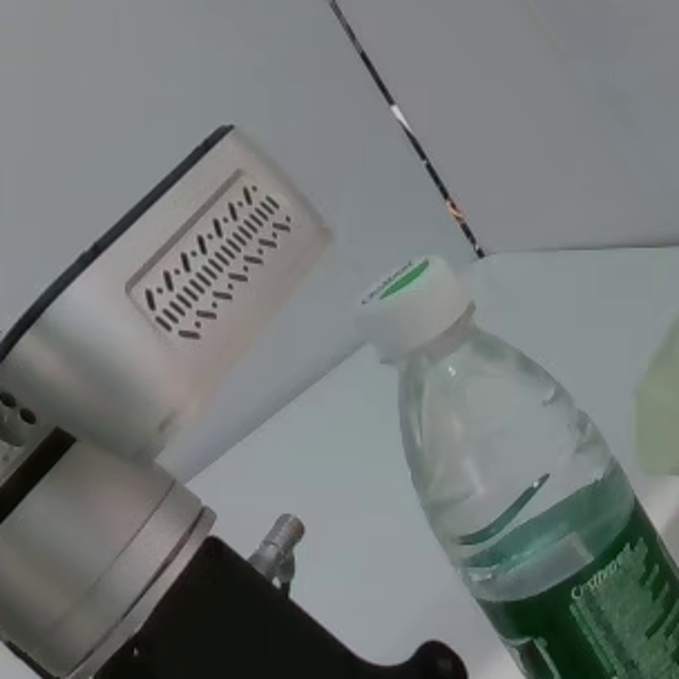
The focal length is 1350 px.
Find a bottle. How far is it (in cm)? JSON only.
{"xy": [550, 539], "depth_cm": 39.4}
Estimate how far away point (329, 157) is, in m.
0.985
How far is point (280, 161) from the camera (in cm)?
96.7
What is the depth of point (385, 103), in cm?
100.5
